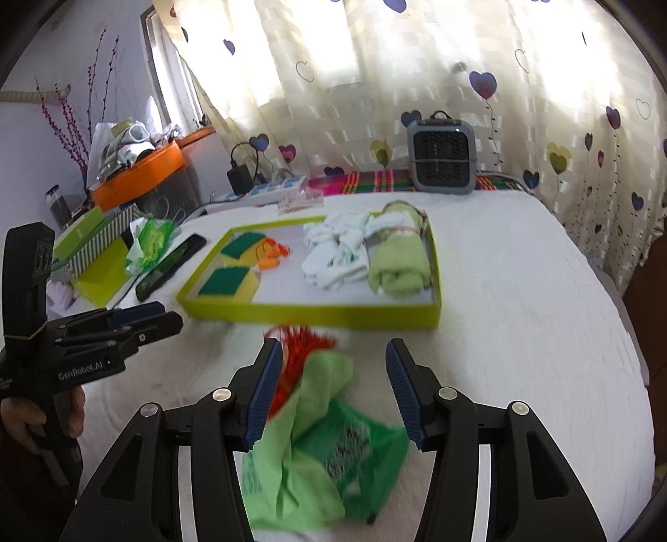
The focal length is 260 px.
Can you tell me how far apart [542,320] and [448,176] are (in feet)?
0.956

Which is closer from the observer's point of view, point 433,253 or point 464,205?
point 433,253

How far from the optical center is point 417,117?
1.393ft

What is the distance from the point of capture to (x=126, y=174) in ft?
1.353

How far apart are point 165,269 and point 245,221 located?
17.3 centimetres

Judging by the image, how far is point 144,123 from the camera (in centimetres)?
45.8

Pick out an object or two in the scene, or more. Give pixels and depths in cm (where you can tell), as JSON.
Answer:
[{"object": "lime-green tray", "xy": [309, 311], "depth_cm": 21.5}, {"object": "red tassel ornament", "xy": [304, 346]}, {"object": "rolled green towel", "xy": [398, 263], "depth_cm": 21.5}, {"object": "green cloth bag", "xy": [329, 442], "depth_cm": 14.3}, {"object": "orange shelf", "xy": [142, 175], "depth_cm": 43.6}]

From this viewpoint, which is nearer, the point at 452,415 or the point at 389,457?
the point at 452,415

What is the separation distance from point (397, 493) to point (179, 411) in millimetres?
138

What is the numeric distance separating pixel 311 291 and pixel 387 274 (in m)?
0.086

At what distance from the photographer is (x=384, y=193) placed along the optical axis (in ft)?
1.441

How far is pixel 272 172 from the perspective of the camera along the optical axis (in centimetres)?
58.1

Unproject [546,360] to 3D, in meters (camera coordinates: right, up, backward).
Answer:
(0.178, -0.067, -0.150)

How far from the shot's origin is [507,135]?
0.391m

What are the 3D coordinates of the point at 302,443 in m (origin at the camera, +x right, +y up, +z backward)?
(-0.020, -0.110, -0.145)

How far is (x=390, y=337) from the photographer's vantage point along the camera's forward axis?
0.210 meters

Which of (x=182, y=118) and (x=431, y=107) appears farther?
(x=182, y=118)

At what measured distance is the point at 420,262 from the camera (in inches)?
8.28
